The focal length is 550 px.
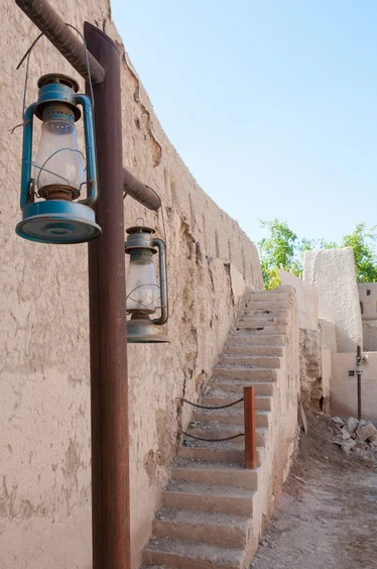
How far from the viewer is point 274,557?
489cm

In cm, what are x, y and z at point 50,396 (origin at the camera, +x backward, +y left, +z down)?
(-333, 84, 68)

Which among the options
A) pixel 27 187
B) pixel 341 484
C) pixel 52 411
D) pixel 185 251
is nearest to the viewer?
pixel 27 187

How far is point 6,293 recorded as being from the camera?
9.70 feet

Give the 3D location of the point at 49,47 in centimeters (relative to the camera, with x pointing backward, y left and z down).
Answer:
(-355, 90, -153)

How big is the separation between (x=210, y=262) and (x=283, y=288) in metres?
2.59

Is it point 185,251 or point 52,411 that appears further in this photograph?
point 185,251

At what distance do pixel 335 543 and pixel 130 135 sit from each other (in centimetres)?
436

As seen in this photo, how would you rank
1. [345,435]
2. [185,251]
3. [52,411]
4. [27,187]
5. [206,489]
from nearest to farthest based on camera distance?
[27,187]
[52,411]
[206,489]
[185,251]
[345,435]

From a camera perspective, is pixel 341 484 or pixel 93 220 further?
pixel 341 484

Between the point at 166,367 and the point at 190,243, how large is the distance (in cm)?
174

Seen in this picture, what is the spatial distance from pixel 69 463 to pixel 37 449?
406 mm

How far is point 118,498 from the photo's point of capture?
1.82 m

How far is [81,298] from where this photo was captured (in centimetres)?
378

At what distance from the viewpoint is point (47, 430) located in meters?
3.28

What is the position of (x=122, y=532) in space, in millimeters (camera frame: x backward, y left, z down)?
(-1820, 219, 822)

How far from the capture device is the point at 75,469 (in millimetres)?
3558

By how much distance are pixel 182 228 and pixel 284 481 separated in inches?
139

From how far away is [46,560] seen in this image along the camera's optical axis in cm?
318

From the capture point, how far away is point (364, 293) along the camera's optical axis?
2336 cm

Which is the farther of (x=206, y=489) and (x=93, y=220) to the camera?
(x=206, y=489)

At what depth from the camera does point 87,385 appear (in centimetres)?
377

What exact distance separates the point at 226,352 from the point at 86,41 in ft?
20.0
